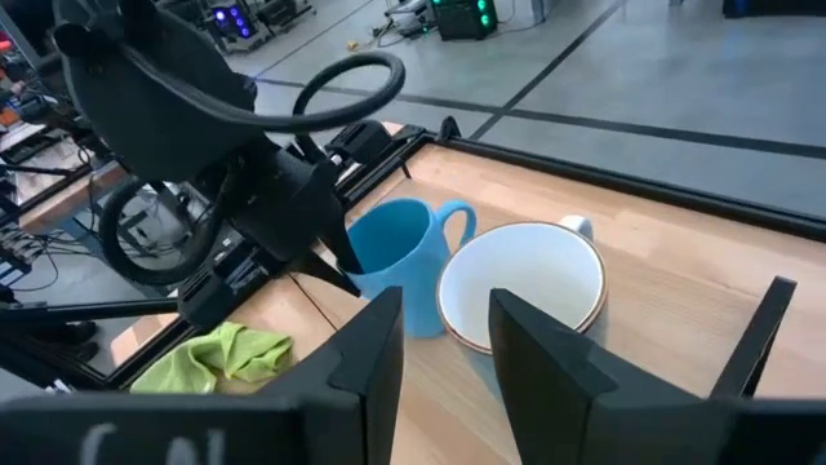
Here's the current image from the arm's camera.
<question>If the cream-white mug at pixel [534, 258] and the blue mug at pixel [396, 234] swapped places, which way would the blue mug at pixel [396, 234] have to move across the image, right or left?</question>
<answer>right</answer>
<question>To pan the camera from the blue mug at pixel [396, 234] toward the cream-white mug at pixel [534, 258], which way should it turn, left or right?</question>
<answer>right</answer>
